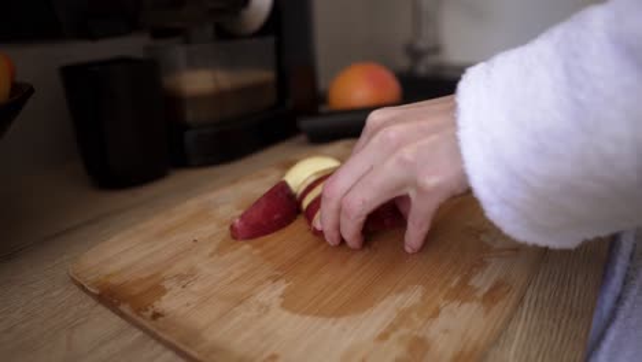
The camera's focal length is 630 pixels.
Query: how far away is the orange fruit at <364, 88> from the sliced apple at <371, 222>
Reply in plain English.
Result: About 294 millimetres apart.
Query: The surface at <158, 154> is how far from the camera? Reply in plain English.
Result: About 595 millimetres.
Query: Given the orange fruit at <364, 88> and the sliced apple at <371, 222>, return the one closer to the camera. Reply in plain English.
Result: The sliced apple sits closer.
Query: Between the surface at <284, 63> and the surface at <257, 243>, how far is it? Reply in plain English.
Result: It comes to 320 millimetres.
